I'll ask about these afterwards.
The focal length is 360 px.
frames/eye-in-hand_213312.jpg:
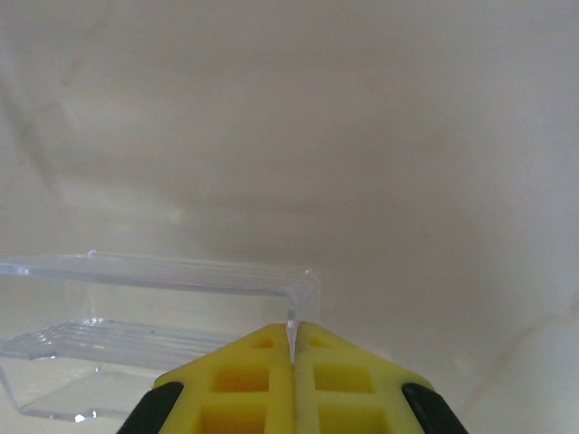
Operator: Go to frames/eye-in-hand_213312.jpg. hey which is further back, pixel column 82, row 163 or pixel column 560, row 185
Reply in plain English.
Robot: Pixel column 82, row 163 sits farther back.
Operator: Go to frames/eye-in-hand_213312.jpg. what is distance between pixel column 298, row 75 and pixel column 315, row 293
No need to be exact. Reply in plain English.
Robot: It's about 103 mm.
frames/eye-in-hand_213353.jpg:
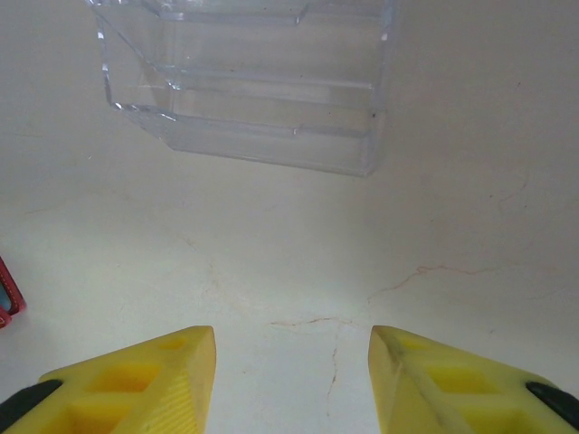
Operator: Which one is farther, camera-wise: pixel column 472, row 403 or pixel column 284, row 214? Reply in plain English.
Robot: Pixel column 284, row 214 is deeper.
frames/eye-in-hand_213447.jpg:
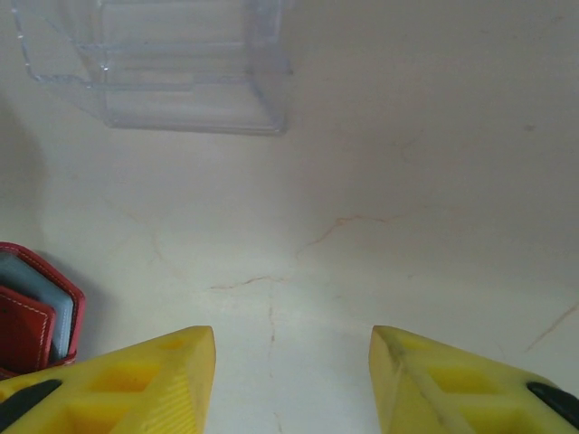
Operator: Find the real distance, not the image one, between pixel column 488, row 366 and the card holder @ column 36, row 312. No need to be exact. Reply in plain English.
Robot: Around 199 mm, point to point.
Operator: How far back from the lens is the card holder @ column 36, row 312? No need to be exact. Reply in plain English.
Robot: 177 mm, roughly.
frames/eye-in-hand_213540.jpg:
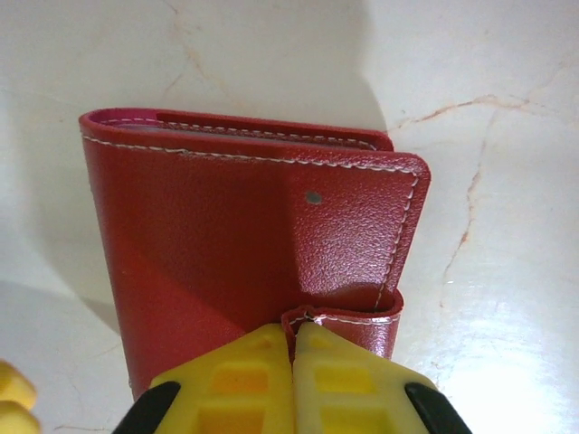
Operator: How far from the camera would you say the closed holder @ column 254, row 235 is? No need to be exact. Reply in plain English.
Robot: 81 mm from the camera.
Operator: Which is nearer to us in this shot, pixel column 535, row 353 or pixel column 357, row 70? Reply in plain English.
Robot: Pixel column 357, row 70 is closer to the camera.
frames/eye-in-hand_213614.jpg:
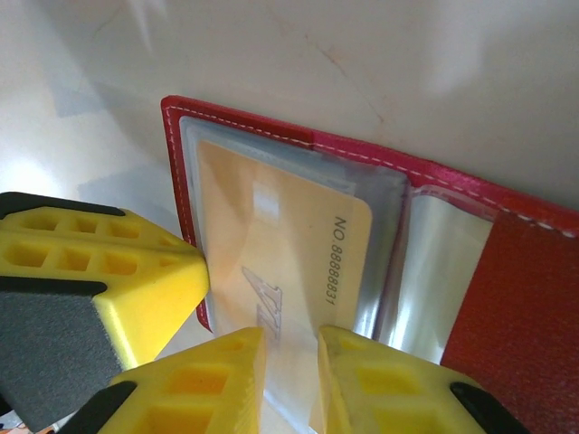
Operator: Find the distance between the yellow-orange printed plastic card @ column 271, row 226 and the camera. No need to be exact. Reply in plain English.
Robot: About 91 mm.
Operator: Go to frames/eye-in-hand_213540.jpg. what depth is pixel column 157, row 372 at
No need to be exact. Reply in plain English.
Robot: I'd estimate 109 mm.
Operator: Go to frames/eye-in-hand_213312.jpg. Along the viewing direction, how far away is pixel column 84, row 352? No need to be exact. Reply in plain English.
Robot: Around 178 mm.
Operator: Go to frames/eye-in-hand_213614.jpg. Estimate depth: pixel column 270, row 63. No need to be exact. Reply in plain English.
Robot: It's roughly 86 mm from the lens.
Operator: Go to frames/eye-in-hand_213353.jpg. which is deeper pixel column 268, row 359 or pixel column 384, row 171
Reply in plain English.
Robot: Pixel column 268, row 359 lies farther out.
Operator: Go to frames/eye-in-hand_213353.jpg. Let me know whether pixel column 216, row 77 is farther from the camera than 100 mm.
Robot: Yes.
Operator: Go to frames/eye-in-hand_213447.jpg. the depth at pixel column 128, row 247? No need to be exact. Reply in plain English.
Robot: I'd say 209 mm.
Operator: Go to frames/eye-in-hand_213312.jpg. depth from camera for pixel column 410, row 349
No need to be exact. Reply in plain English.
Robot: It's roughly 171 mm from the lens.
